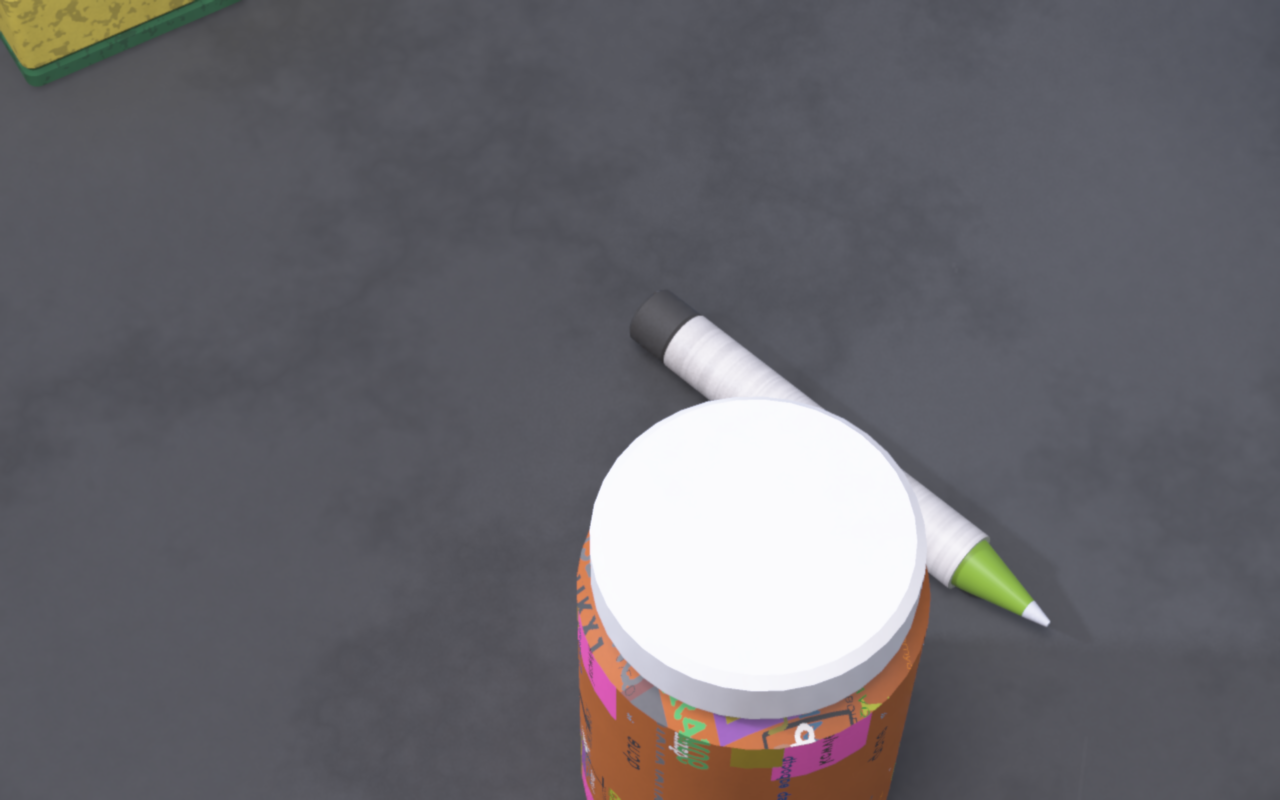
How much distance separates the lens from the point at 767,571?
0.423 metres

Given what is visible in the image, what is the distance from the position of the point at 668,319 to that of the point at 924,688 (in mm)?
102

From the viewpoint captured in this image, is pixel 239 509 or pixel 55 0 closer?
pixel 239 509

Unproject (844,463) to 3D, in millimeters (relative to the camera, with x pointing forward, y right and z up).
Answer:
(435, 36, -11)

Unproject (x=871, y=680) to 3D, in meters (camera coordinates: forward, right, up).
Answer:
(0.430, 0.041, -0.049)

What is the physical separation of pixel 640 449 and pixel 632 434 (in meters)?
0.120

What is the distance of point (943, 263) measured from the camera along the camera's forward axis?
58.3 centimetres

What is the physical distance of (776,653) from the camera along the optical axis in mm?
415

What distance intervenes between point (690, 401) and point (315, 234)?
10.1cm

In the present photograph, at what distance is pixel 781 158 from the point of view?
599 millimetres

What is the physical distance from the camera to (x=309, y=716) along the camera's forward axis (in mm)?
518

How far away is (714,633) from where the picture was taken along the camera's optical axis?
0.416 meters

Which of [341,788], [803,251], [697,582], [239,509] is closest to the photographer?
[697,582]

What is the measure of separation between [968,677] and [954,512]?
0.036 m

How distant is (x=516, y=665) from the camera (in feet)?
1.721

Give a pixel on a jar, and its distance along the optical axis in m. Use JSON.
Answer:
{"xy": [749, 610], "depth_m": 0.419}

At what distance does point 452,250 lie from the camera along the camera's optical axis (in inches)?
22.96

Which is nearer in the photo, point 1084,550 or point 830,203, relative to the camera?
point 1084,550
